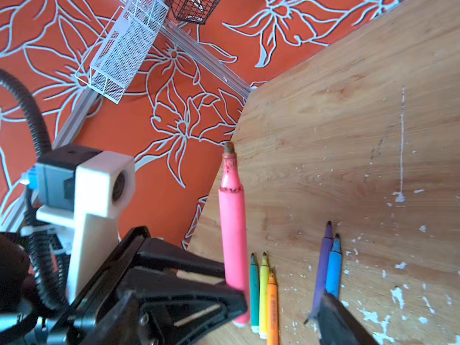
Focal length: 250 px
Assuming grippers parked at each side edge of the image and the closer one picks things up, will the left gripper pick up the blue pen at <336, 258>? no
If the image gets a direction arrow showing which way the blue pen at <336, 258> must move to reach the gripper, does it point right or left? left
